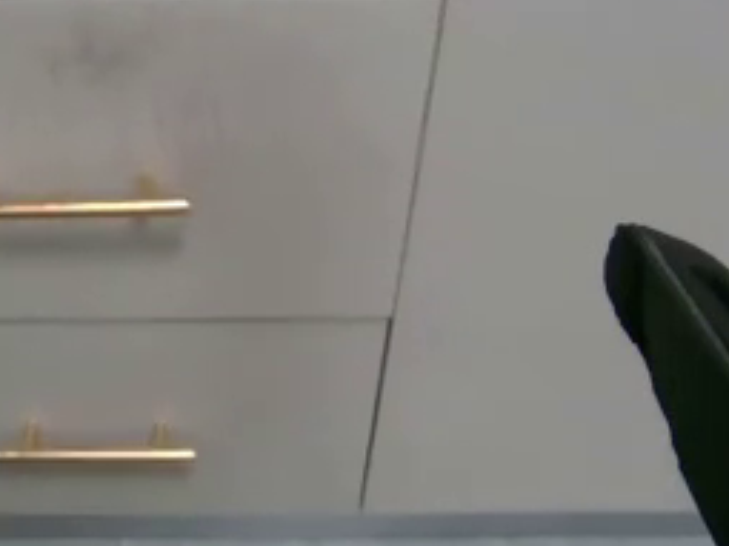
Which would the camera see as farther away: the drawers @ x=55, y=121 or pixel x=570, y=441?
Pixel x=570, y=441 is the farther one.
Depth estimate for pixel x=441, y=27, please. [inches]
It's about 19 inches away.
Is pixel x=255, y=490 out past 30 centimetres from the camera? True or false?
true
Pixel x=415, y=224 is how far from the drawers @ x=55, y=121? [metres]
0.22 metres or so.
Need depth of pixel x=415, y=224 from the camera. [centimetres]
Depth: 58 centimetres.
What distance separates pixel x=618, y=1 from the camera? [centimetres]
Roughly 50 centimetres.
